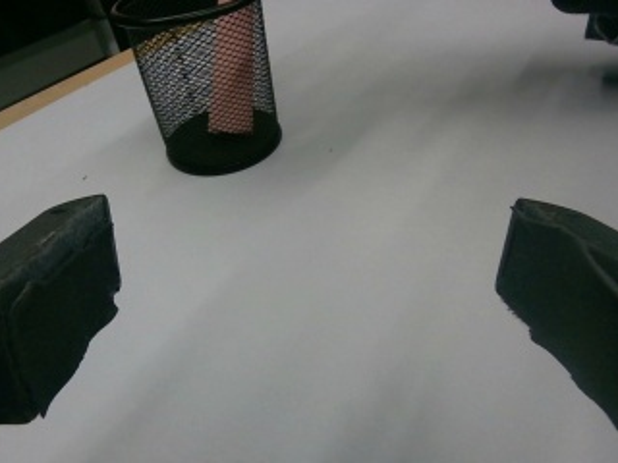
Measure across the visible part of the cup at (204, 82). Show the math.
True size ≈ 7.5 cm
Endpoints: (147, 91), (269, 72)
Size in pixels = √((269 - 147)² + (91 - 72)²) = 123 px
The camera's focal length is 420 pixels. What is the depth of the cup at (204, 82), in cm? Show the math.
Distance from the camera = focal length · true size / size in pixels = 420 · 7.5 / 123 = 25.6 cm
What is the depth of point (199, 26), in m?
0.22
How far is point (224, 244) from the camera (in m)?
0.23
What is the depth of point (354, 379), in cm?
16.0
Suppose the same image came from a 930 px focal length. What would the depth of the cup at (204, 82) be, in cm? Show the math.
Distance from the camera = focal length · true size / size in pixels = 930 · 7.5 / 123 = 56.7 cm
